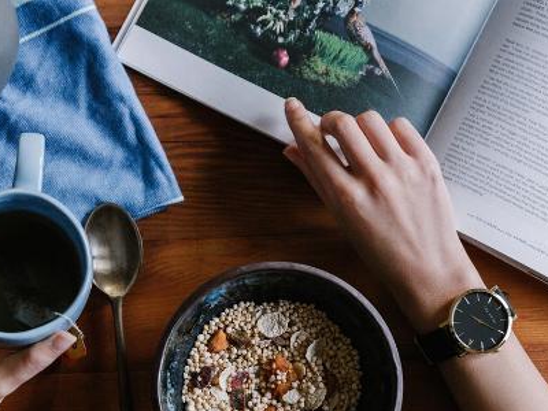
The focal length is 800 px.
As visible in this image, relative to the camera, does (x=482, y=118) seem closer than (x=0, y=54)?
No

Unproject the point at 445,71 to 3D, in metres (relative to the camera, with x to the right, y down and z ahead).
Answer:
(0.16, -0.12, 0.76)

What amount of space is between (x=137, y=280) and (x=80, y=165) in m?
0.12

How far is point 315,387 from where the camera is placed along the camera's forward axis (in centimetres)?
70

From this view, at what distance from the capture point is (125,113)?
0.72 meters

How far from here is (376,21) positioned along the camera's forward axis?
76cm

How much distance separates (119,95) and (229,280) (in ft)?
0.67

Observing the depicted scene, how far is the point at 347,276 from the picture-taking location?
75 centimetres

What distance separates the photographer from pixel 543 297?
757 mm

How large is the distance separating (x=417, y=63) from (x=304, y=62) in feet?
0.34

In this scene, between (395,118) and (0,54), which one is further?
(395,118)

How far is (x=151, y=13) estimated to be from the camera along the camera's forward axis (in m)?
0.75

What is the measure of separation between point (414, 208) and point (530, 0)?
221 millimetres

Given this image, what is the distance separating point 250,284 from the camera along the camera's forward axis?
67cm

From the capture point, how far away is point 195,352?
27.1 inches

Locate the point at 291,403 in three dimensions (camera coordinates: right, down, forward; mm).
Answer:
(15, 174, 694)

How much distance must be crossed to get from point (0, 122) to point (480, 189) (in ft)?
1.44

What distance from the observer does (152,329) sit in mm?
715

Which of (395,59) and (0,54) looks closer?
(0,54)

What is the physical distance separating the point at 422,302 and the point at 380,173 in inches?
4.7

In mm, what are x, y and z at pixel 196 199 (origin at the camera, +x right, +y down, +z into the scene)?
(-72, -6, 743)
